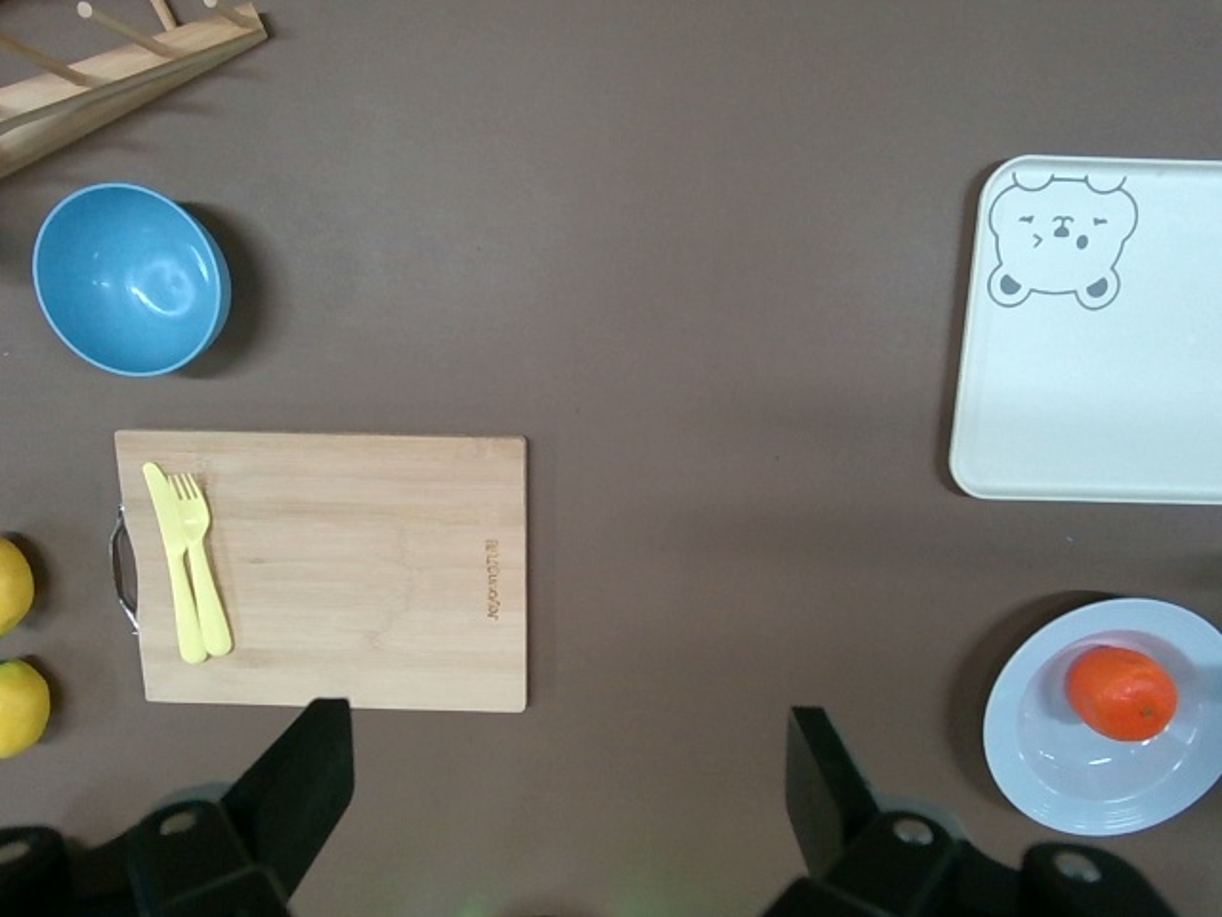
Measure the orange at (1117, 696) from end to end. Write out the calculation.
Actual size ≈ 7.4 cm
Opposite edges: (1089, 725), (1154, 660)
Size in the image = sqrt((1154 - 1089)^2 + (725 - 660)^2) = 92 px
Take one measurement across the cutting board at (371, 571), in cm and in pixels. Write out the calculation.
Actual size ≈ 32.5 cm
Opposite edges: (135, 567), (525, 574)
Size in the image = sqrt((525 - 135)^2 + (574 - 567)^2) = 390 px
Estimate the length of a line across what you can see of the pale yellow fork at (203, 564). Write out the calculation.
Actual size ≈ 15.4 cm
Opposite edges: (184, 474), (223, 653)
Size in the image = sqrt((223 - 184)^2 + (653 - 474)^2) = 183 px
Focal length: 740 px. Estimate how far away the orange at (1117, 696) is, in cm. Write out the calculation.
Depth = focal length * actual size / size in the image = 740 * 7.4 / 92 = 59.5 cm
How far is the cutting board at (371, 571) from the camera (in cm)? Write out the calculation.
Depth = focal length * actual size / size in the image = 740 * 32.5 / 390 = 61.7 cm
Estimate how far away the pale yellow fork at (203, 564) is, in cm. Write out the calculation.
Depth = focal length * actual size / size in the image = 740 * 15.4 / 183 = 62.3 cm
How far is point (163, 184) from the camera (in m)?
0.564
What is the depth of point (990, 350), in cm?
58.9
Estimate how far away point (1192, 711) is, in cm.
64.6
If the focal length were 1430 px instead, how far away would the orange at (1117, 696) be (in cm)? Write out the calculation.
Depth = focal length * actual size / size in the image = 1430 * 7.4 / 92 = 115.0 cm
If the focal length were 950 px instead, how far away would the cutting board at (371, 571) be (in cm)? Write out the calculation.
Depth = focal length * actual size / size in the image = 950 * 32.5 / 390 = 79.2 cm
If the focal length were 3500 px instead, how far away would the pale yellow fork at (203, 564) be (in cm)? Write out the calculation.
Depth = focal length * actual size / size in the image = 3500 * 15.4 / 183 = 294.5 cm
